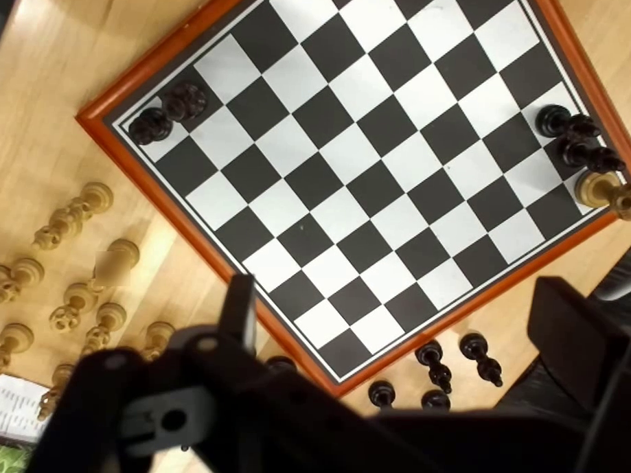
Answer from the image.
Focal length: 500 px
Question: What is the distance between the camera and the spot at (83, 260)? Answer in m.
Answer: 0.475 meters

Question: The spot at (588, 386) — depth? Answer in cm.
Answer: 13.1 centimeters

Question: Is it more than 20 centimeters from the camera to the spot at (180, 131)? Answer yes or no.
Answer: Yes

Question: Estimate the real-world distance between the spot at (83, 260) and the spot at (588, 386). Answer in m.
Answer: 0.451 meters

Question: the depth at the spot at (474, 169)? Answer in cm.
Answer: 45.6 centimeters

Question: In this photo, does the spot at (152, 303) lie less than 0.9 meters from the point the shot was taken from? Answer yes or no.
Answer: Yes

